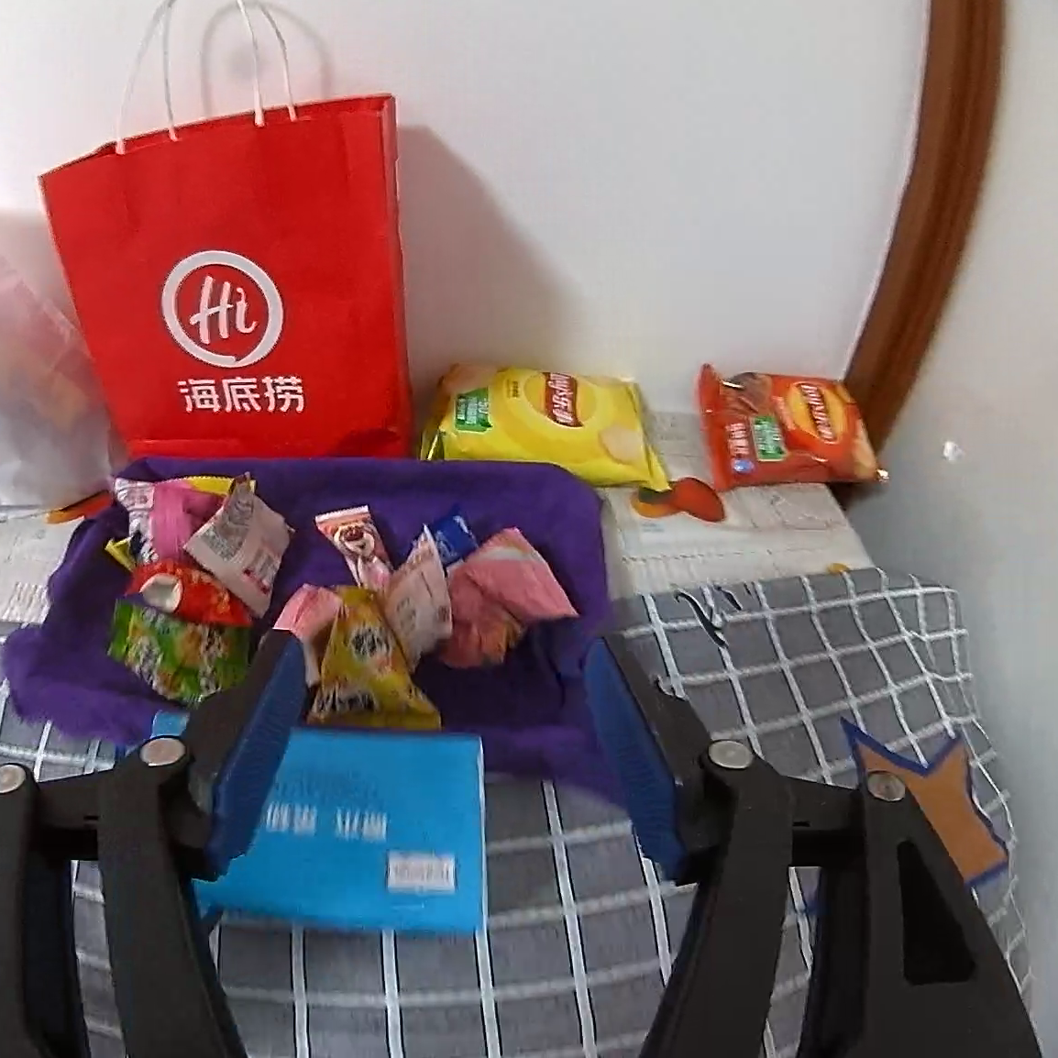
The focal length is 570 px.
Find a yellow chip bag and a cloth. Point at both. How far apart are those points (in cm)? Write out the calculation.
Yellow chip bag: at (585, 425), depth ≈ 42.6 cm
Cloth: at (524, 707), depth ≈ 28.5 cm
Difference across the image ≈ 17.9 cm
Depth difference = 42.6 − 28.5 = 14.1 cm
Straight-line distance = √(difference across the image² + depth difference²) = √(17.9² + 14.1²) = 22.8 cm
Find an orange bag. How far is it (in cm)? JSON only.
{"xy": [774, 430], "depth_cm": 42.7}
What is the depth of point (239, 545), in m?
0.325
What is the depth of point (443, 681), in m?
0.300
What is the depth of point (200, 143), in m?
0.246
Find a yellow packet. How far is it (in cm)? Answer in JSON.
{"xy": [367, 686], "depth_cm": 26.2}
